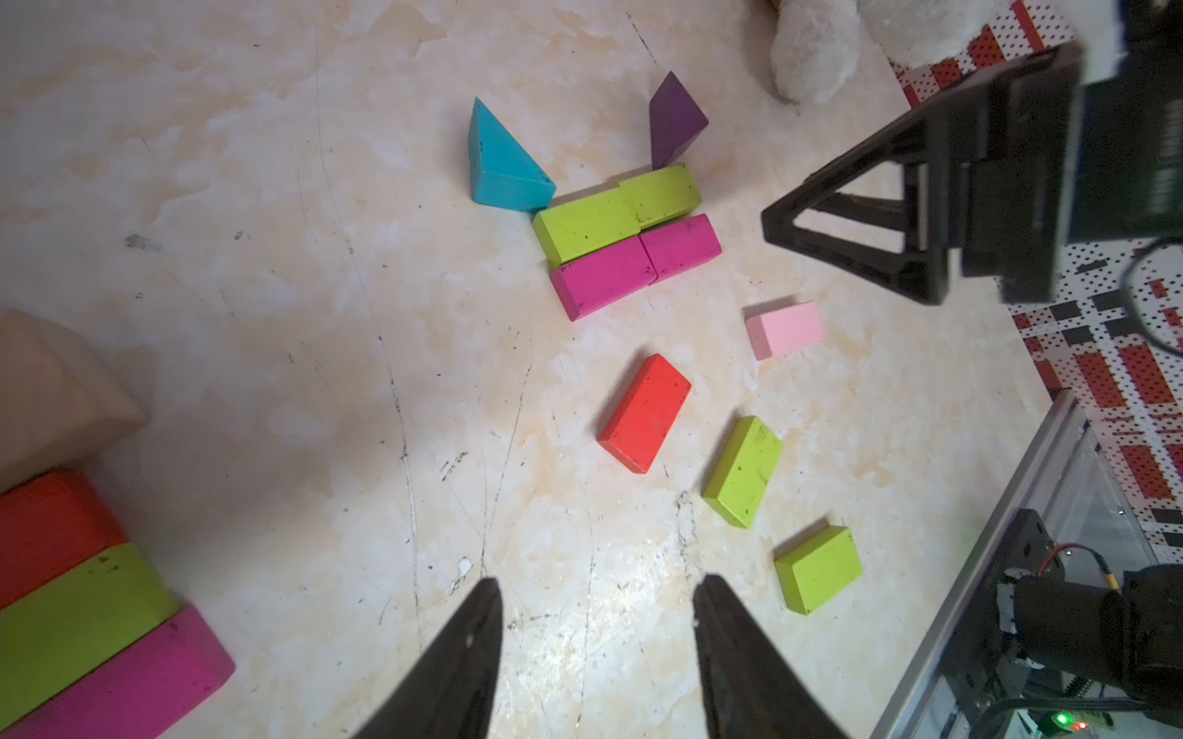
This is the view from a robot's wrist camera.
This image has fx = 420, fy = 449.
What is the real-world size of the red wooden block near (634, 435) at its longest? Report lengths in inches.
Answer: 2.4
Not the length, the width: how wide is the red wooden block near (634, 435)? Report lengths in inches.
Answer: 1.3
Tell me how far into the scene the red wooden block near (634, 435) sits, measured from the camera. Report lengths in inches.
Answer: 9.1
